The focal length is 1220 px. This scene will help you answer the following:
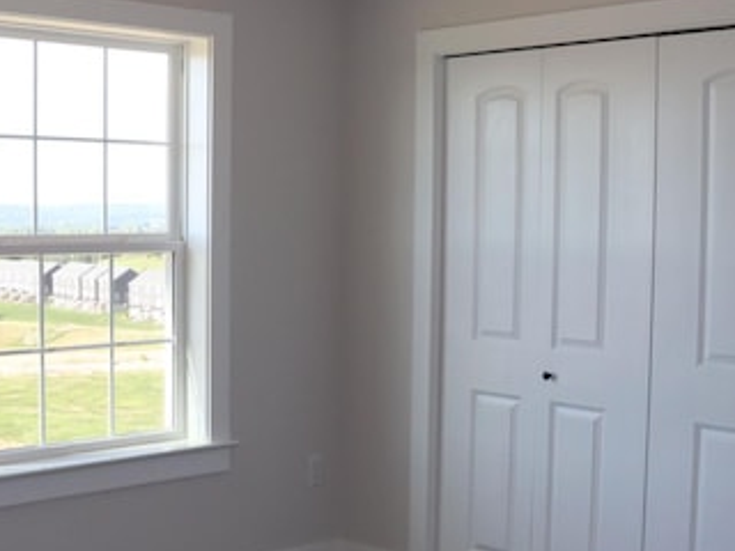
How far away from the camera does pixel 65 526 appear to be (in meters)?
4.25

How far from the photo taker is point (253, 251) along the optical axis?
4823 millimetres

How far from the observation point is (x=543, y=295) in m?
4.50

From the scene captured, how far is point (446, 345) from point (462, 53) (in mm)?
1127

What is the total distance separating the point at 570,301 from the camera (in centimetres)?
442

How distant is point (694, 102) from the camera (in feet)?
13.4

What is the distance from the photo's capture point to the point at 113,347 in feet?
14.8

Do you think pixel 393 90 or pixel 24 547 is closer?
pixel 24 547

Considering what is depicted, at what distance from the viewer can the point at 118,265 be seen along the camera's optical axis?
4541 mm

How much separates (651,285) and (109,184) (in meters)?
1.98

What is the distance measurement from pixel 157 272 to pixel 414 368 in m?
1.09

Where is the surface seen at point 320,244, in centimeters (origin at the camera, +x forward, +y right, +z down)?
(507, -20, -13)

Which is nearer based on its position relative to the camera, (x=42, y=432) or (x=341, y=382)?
(x=42, y=432)

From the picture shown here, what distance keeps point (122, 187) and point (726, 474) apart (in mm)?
2360

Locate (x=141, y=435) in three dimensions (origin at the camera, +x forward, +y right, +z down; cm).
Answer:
(461, -87, 61)

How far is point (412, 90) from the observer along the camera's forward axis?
16.0 ft

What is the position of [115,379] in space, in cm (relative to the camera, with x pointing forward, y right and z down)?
(453, -95, 39)

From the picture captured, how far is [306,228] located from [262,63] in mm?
692

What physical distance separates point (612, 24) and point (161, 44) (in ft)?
5.46

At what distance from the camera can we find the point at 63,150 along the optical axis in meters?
4.34

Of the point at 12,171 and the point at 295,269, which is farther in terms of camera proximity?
the point at 295,269
